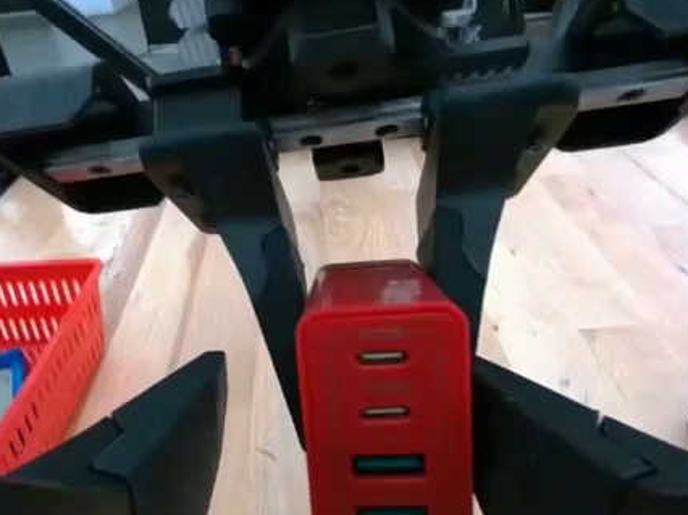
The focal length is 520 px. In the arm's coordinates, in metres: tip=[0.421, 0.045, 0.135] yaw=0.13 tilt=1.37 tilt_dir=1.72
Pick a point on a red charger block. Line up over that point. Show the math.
Red charger block: pixel (386, 412)
Spot straight below the gripper: (334, 371)
Gap right in the picture ~ 0.007 m
Gap up in the picture ~ -0.020 m
Picture right, in the arm's axes = (cos(yaw), sin(yaw)) = (cos(0.13), sin(0.13)) = (0.992, 0.130)
Picture up, in the arm's axes = (-sin(yaw), cos(yaw)) = (-0.130, 0.992)
Move = gap right * picture right + gap up * picture up = 0.007 * (0.992, 0.130) + (-0.020) * (-0.130, 0.992) = (0.010, -0.019) m
Goal = tip + move = (0.421, 0.045) + (0.010, -0.019) = (0.431, 0.026) m
Distance to move = sqrt(0.010**2 + (-0.019)**2) = 0.021 m
Lined up before the move (within 0.02 m)? 0.021 >= 0.02, so no
